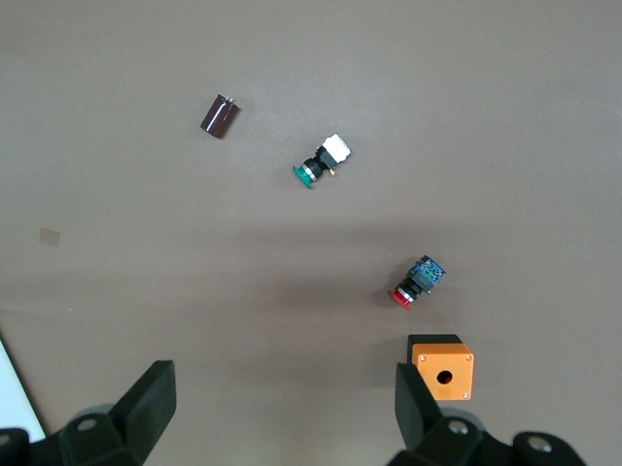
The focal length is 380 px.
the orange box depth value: 517 millimetres
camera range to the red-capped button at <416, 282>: 535 millimetres
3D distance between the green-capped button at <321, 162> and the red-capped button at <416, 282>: 216 millimetres
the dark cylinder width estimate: 32 millimetres
